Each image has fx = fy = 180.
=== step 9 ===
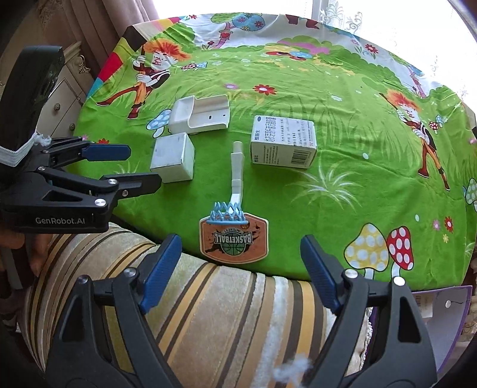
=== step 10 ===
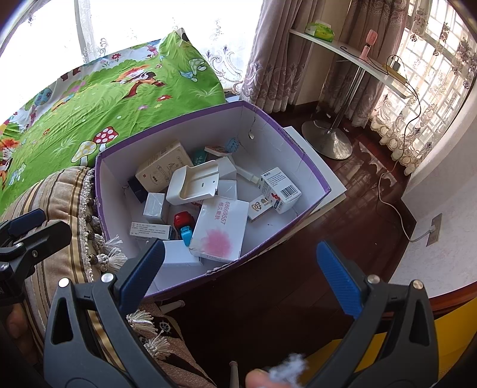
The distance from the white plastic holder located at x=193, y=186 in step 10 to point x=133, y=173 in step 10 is 145 mm.
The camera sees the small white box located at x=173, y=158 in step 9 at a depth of 181 mm.
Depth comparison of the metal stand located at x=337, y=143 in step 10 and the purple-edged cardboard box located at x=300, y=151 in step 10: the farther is the metal stand.
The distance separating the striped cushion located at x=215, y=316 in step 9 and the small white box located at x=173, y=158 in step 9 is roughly 152 mm.
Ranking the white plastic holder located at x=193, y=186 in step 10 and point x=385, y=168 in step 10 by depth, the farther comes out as point x=385, y=168 in step 10.
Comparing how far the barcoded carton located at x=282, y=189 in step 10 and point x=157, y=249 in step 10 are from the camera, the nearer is point x=157, y=249 in step 10.
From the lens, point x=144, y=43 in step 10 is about 531 mm away.
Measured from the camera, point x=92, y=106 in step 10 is 331 mm away.
